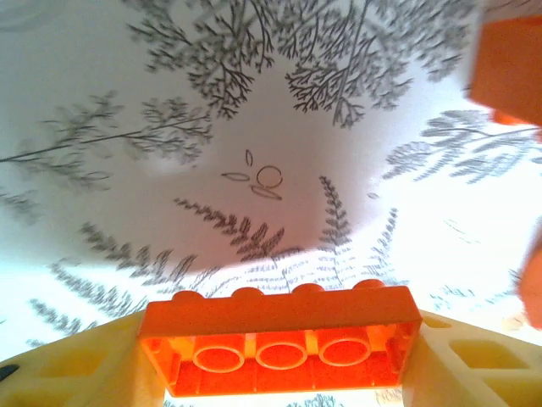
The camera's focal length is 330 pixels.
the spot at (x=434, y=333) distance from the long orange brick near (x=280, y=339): 3.5 cm
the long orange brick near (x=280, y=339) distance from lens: 8.0 cm
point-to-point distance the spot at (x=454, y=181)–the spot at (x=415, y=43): 4.6 cm
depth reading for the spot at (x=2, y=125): 8.0 cm
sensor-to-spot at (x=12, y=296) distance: 10.7 cm
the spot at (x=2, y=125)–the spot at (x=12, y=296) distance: 5.9 cm
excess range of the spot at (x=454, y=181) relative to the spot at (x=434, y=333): 3.2 cm
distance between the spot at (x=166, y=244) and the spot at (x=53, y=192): 3.4 cm
